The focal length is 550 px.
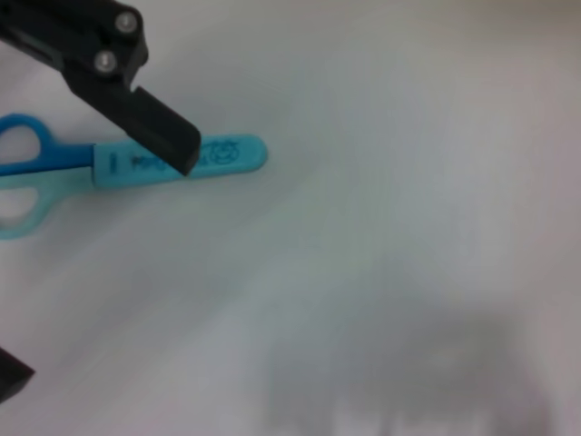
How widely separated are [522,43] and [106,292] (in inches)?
7.32

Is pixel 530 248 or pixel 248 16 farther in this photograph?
pixel 248 16

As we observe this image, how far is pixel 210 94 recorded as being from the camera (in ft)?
0.735

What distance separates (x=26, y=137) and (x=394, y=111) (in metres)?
0.151

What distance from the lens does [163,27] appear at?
9.12 inches

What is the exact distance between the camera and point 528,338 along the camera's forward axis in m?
0.193

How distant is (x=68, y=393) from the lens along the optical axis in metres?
0.212

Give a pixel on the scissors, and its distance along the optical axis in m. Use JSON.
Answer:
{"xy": [118, 165], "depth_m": 0.216}

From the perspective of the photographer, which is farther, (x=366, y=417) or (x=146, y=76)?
(x=146, y=76)

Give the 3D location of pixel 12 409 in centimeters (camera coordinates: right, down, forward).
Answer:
(-11.0, 7.3, 21.4)

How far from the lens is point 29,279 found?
0.727ft

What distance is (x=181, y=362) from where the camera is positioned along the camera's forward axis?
20.8cm

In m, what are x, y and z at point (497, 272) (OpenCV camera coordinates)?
(0.072, 0.019, 0.197)

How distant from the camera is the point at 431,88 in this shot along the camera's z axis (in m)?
0.212

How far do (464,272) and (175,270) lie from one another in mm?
108

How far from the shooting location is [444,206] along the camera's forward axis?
0.204 meters

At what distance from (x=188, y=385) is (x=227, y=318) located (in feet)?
0.093
